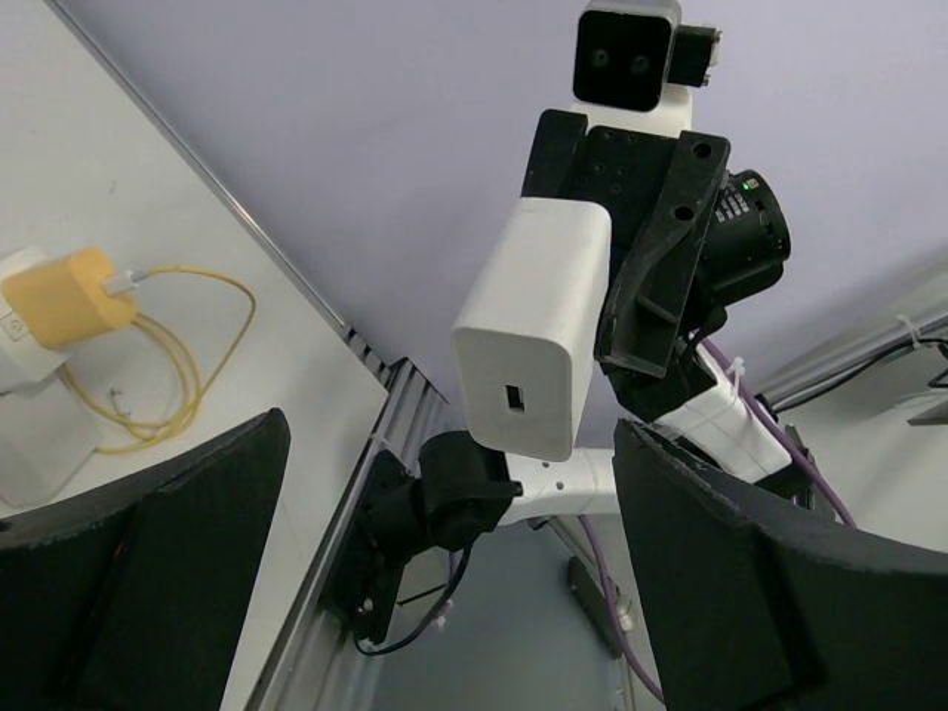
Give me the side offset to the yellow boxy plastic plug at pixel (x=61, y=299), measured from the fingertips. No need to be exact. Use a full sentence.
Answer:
The TCP must translate sideways to align with the yellow boxy plastic plug at pixel (x=61, y=299), by 20 cm left.
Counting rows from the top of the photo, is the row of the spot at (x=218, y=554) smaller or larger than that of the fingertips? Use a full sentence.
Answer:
The row number is larger for the spot at (x=218, y=554).
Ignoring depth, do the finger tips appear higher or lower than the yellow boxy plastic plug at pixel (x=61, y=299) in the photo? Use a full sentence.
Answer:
The finger tips are lower in the photo.
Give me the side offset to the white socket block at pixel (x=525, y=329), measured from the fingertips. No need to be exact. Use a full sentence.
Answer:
The TCP must translate sideways to align with the white socket block at pixel (x=525, y=329), by 2 cm right.
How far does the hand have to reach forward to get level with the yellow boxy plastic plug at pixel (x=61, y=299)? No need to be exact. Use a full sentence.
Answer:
Only counting the approach direction, the yellow boxy plastic plug at pixel (x=61, y=299) is forward of the fingertip plane by 12 cm.
